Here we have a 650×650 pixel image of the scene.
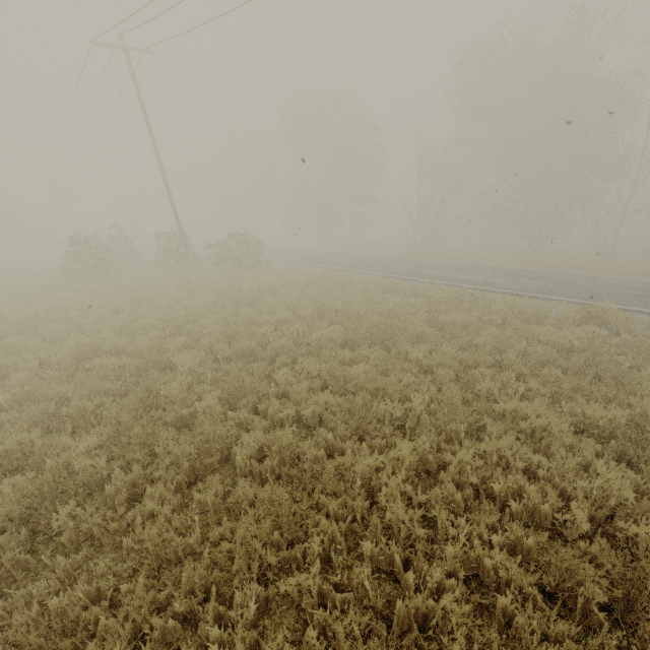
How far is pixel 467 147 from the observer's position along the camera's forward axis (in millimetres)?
33625

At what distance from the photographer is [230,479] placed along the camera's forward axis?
4840 mm

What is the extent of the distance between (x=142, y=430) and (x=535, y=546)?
5392 mm

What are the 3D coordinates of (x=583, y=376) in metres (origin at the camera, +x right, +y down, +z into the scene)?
(5.66, 1.12, 7.12)

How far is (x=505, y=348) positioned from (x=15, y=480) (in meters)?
9.72

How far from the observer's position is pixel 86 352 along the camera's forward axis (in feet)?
27.7

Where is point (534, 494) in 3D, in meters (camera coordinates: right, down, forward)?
(2.60, 2.10, 4.03)

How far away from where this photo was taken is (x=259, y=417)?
6.32 m

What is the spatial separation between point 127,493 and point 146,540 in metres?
1.27

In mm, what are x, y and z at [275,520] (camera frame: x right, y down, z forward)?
(-567, 2252, 3744)

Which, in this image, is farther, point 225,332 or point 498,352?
point 225,332

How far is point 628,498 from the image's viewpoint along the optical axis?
3.91 m

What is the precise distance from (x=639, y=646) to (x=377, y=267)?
19.4 metres

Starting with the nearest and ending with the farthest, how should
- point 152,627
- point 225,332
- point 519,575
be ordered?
point 152,627 → point 519,575 → point 225,332

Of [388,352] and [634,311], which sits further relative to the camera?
[634,311]

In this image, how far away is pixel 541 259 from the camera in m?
22.3

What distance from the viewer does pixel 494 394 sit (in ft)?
20.1

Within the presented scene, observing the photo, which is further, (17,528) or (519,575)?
(17,528)

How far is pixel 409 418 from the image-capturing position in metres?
5.91

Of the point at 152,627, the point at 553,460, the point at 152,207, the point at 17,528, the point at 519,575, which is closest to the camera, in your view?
the point at 152,627
